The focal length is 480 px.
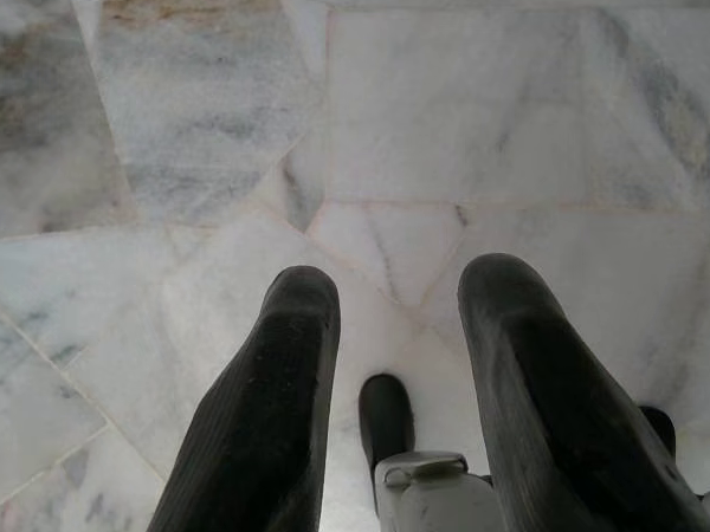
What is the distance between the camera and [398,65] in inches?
28.53

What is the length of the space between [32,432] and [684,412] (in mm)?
902

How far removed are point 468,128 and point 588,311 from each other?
0.32m

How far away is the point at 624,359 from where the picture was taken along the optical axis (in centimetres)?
65.6

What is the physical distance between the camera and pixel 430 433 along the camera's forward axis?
64.7 cm

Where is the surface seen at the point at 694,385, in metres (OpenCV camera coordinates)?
(0.469, 0.166, 0.648)

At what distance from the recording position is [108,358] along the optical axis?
0.69 metres

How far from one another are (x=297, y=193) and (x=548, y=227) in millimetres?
364

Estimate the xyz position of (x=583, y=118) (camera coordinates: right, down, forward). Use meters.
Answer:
(0.340, -0.218, 0.702)

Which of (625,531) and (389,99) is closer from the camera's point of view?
(625,531)

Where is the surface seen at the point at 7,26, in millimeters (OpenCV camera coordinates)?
(-551, -381, 780)

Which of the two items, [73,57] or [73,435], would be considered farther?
[73,57]

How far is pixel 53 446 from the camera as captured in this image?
67.3cm

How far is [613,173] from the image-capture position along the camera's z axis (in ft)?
2.26

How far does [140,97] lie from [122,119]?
0.144 ft

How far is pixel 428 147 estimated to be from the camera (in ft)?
2.31

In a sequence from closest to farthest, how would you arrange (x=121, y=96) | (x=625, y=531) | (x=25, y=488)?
(x=625, y=531)
(x=25, y=488)
(x=121, y=96)

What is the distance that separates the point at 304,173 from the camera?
70.6cm

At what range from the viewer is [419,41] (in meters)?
0.73

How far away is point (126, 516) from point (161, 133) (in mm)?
544

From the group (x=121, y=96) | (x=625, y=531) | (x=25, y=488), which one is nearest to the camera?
(x=625, y=531)

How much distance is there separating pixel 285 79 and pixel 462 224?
344 mm

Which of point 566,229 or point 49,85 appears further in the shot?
point 49,85
